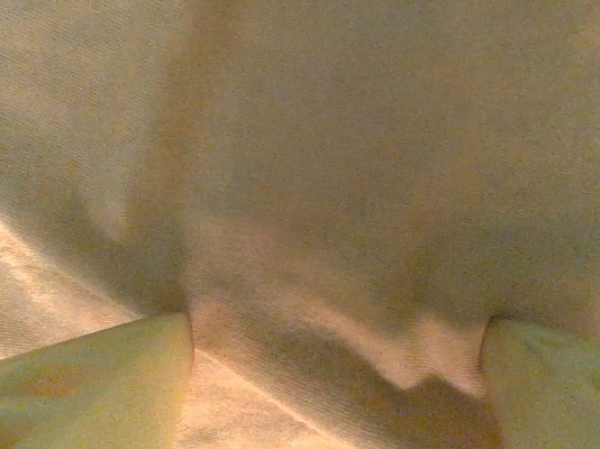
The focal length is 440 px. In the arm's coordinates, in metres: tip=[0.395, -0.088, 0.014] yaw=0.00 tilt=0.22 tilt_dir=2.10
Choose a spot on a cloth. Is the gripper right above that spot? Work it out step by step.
Cloth: at (347, 137)
Going straight down, the gripper lands at: (338, 334)
Gap right in the image ≈ 0.002 m
Gap up in the image ≈ 0.043 m
Image right, in the arm's axes = (cos(yaw), sin(yaw)) = (cos(0.00), sin(0.00)) = (1.000, 0.000)
Image up, in the arm's axes = (-sin(yaw), cos(yaw)) = (0.000, 1.000)
Move = gap right · image right + gap up · image up = 0.002 · (1.000, 0.000) + 0.043 · (0.000, 1.000) = (0.002, 0.043) m
New position = tip + move = (0.395, -0.088) + (0.002, 0.043) = (0.397, -0.045) m
Distance to move = √(0.002² + 0.043²) = 0.043 m
Lined up (within 0.02 m)? 0.043 ≥ 0.02, so no
